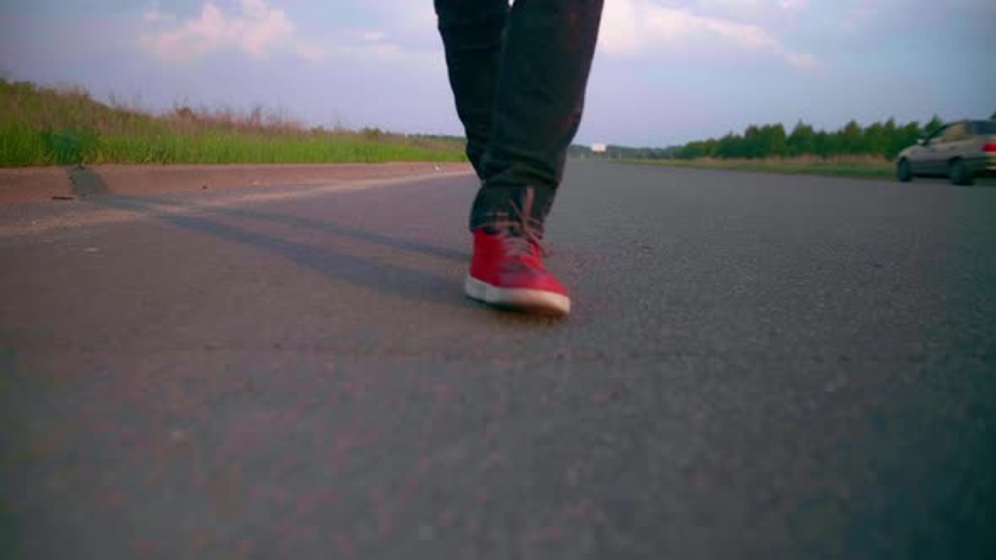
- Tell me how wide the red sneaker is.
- Just about 12cm.
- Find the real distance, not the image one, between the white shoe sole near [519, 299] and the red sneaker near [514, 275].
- Estimated: 4cm.
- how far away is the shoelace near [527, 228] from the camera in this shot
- Around 124cm.
